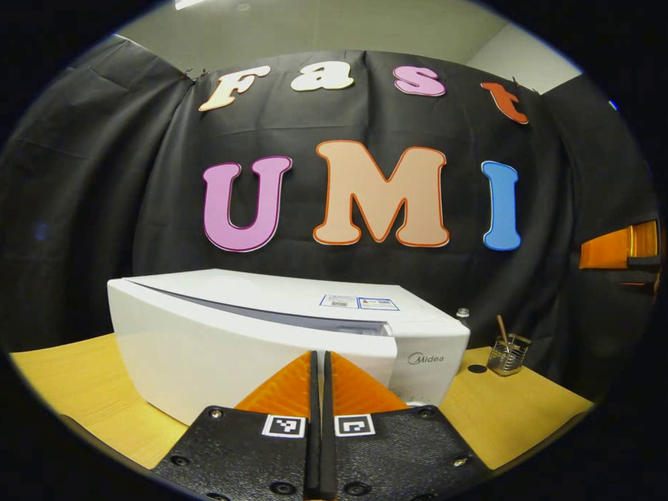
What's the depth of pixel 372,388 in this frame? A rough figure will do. It's roughly 10 cm from the lens.
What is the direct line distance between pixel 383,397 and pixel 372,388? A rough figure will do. Roughly 1 cm in a straight line.
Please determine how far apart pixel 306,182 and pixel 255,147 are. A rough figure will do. Roughly 23 cm.
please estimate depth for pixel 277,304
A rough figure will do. About 24 cm from the camera.
